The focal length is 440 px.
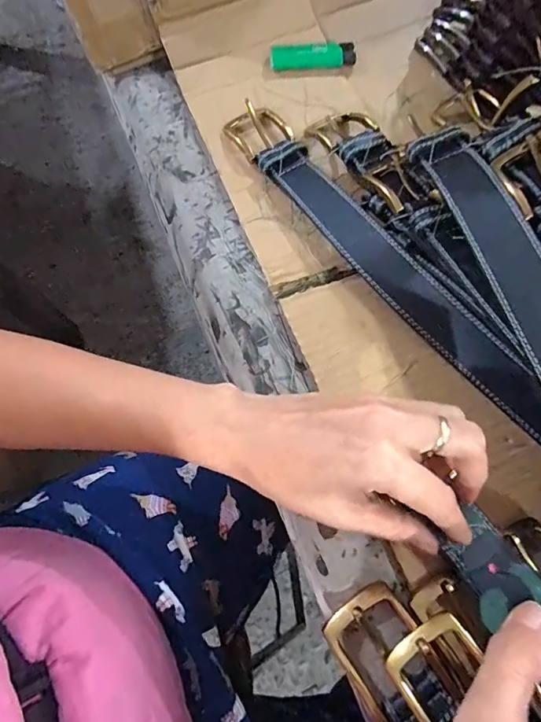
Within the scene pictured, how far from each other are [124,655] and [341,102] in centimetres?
45.9

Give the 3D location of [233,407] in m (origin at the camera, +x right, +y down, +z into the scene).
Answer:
(-0.020, 0.025, 0.239)

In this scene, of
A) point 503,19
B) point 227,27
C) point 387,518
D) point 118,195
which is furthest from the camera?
point 118,195

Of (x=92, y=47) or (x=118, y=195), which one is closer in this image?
(x=92, y=47)

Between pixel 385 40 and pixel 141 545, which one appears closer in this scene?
pixel 141 545

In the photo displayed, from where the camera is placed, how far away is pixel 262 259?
348 mm

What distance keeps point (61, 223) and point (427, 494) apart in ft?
4.71

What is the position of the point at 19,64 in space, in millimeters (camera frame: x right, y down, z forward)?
(-926, -1091, 1622)

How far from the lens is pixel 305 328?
1.036ft

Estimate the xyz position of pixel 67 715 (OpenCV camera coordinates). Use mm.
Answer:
(-105, 182, 227)

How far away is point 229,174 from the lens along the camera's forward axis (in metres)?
0.38

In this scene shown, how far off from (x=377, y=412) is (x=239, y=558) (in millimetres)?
239

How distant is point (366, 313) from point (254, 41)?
306mm

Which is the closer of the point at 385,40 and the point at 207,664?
the point at 207,664

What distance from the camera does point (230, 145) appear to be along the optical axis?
38.6 centimetres

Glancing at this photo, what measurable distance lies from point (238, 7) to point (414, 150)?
0.26 meters

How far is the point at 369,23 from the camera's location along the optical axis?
0.44 metres

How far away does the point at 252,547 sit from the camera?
39.1 centimetres

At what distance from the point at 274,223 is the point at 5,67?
1843mm

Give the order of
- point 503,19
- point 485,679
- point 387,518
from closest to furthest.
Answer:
point 485,679, point 387,518, point 503,19

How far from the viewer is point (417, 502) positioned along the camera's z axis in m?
0.20

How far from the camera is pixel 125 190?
1.31 m

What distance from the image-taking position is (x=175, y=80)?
0.42 m
